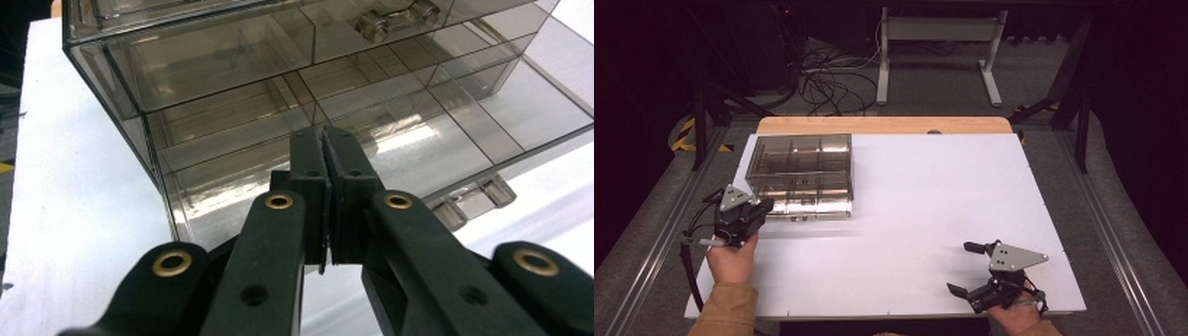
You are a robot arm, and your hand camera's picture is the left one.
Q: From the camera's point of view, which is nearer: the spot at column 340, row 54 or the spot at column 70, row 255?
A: spot at column 340, row 54
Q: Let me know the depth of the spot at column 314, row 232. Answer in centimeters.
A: 8.8
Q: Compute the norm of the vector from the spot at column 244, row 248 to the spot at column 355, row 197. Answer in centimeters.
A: 3.5
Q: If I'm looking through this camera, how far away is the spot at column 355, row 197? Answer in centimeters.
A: 8.4
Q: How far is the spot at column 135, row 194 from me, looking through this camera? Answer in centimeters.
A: 18.7
